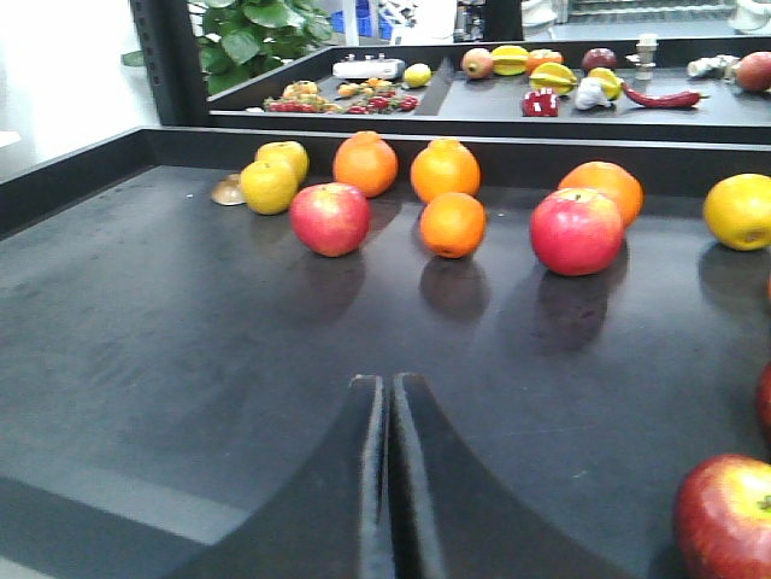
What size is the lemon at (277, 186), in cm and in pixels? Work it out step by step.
Real span ≈ 8.2 cm
Edges: (241, 188), (298, 185)
Apparent span = √((298 − 241)² + (188 − 185)²) = 57 px
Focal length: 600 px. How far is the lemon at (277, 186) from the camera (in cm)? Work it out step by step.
Depth = focal length × real span / apparent span = 600 × 8.2 / 57 = 86.3 cm
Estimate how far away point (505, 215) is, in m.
0.82
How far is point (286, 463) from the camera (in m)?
0.45
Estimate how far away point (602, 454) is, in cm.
43.6
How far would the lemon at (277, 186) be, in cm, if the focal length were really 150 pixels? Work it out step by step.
Depth = focal length × real span / apparent span = 150 × 8.2 / 57 = 21.6 cm
